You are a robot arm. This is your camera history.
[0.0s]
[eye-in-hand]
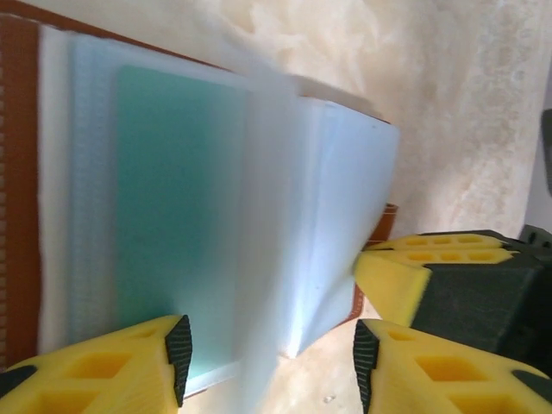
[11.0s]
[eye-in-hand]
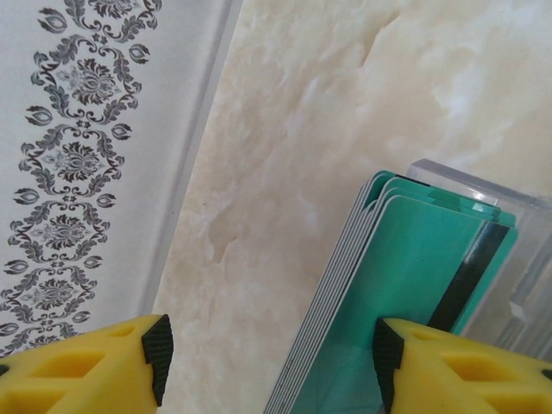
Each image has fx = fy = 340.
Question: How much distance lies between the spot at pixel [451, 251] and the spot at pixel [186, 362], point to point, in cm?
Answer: Roughly 24.1 cm.

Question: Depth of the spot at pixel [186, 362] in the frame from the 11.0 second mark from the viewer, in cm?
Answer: 26.8 cm.

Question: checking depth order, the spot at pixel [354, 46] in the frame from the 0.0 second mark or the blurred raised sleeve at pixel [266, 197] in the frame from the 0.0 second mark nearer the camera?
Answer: The blurred raised sleeve at pixel [266, 197] in the frame from the 0.0 second mark sits closer.

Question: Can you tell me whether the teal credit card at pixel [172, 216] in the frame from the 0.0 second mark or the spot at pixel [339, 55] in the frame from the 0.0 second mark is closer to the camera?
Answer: The teal credit card at pixel [172, 216] in the frame from the 0.0 second mark is in front.

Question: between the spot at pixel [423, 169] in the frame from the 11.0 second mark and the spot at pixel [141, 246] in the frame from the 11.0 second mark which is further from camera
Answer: It's the spot at pixel [141, 246] in the frame from the 11.0 second mark.

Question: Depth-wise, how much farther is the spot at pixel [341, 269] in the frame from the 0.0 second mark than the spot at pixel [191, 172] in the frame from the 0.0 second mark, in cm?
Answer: The spot at pixel [341, 269] in the frame from the 0.0 second mark is farther by 5.5 cm.

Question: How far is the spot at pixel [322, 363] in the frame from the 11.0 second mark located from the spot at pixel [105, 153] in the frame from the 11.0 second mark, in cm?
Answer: Around 24.0 cm.

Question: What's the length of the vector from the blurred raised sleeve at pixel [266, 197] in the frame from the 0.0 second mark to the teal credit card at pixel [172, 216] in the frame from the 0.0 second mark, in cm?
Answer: Around 3.2 cm, point to point.

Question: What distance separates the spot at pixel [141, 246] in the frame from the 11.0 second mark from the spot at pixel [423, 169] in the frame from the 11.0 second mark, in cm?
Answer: roughly 25.8 cm

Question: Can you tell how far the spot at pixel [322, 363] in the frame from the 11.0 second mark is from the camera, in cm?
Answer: Approximately 9.0 cm.

